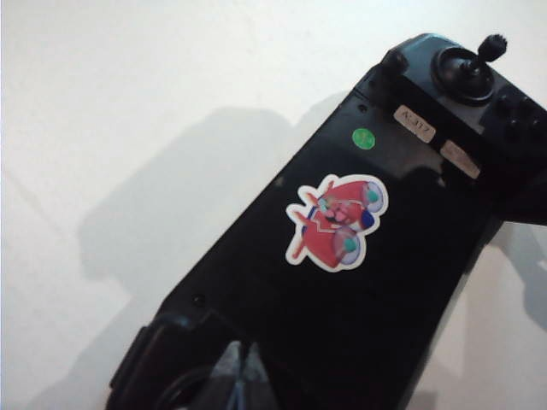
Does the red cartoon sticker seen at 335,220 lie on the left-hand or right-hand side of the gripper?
right
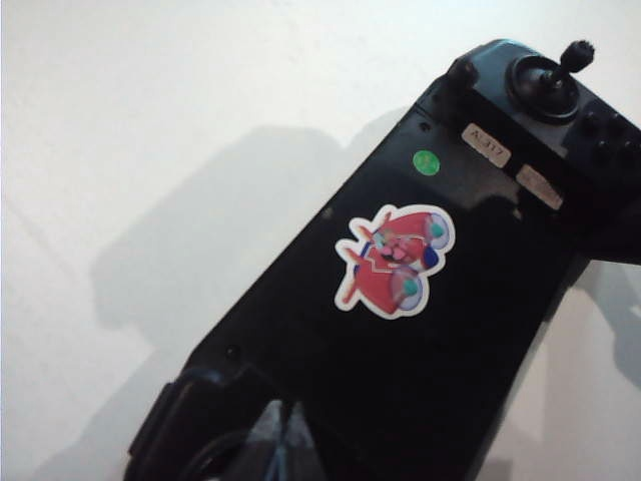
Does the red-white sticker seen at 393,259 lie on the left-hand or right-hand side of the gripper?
right
